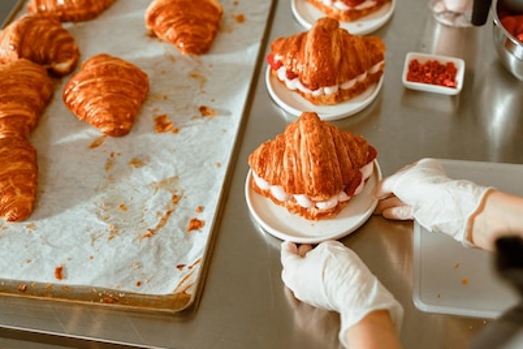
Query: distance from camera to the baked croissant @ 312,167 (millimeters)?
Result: ~1055 mm
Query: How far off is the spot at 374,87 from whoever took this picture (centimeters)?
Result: ~125.2 cm
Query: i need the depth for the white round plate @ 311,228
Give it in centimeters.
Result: ~108.5 cm
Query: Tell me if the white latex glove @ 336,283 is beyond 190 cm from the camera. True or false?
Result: false
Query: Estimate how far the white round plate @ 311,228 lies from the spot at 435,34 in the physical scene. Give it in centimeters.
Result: ~41.5 cm
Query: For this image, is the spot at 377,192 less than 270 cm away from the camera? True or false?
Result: true
